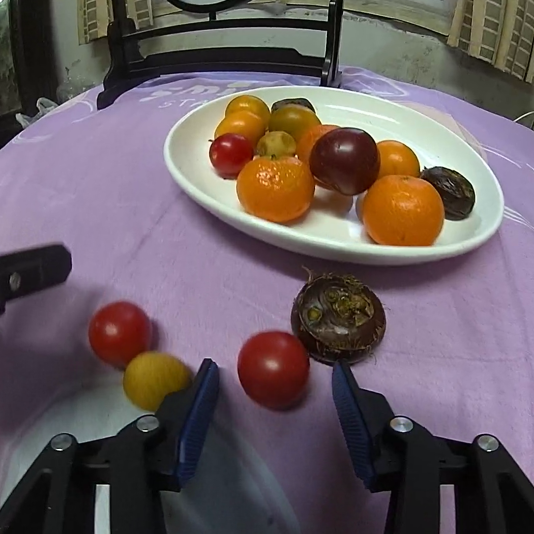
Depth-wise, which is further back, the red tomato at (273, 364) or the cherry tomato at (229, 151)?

cherry tomato

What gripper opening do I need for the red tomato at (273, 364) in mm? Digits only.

27

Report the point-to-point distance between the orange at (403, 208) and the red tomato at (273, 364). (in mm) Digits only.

96

